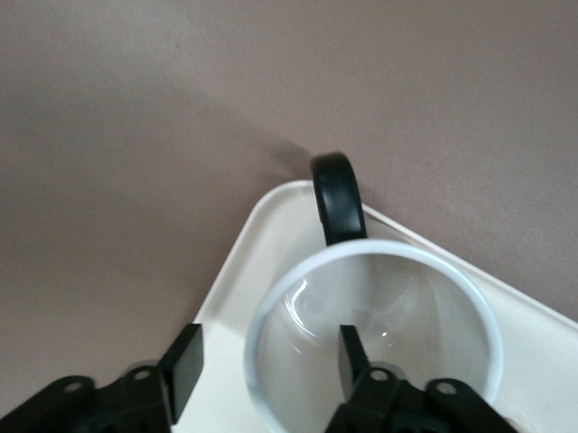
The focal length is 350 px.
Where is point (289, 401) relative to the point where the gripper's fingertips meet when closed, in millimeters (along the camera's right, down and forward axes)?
(9, 15, -17)

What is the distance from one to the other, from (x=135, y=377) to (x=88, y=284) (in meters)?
0.130

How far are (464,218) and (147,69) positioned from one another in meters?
0.199

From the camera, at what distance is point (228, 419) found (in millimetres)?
222

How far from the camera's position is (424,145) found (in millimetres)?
196

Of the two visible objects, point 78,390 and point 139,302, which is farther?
point 139,302

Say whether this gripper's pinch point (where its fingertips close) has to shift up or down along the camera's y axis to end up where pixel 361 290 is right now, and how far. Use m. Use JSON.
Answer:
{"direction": "up", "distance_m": 0.021}

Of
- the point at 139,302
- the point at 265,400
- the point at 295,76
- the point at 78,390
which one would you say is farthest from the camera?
the point at 139,302

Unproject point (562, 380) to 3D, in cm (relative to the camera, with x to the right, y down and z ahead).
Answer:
(16.2, 9.6, 20.8)

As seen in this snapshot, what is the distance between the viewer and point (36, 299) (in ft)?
0.719

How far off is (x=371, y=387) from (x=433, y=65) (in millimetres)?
167

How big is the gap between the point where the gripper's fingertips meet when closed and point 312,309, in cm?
5.0

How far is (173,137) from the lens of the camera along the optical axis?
0.201 metres

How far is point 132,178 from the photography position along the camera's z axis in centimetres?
20.5

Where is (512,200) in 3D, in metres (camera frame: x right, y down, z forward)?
(0.126, -0.011, 0.198)

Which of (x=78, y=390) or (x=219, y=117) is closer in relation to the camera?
(x=78, y=390)

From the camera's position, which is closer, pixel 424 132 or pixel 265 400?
pixel 265 400

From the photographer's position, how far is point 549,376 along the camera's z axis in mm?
208

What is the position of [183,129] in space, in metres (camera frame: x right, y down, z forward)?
(-0.062, -0.052, 0.200)

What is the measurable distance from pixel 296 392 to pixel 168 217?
121 mm

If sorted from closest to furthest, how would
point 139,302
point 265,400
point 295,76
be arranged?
point 265,400 → point 295,76 → point 139,302

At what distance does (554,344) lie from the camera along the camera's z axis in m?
0.206

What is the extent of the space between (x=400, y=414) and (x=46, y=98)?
0.237 metres

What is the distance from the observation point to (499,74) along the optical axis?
0.188 m

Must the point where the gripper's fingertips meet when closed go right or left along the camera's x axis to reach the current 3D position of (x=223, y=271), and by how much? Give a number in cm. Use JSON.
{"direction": "left", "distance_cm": 3.0}

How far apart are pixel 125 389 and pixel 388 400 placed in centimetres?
7.9

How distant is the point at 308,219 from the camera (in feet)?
0.658
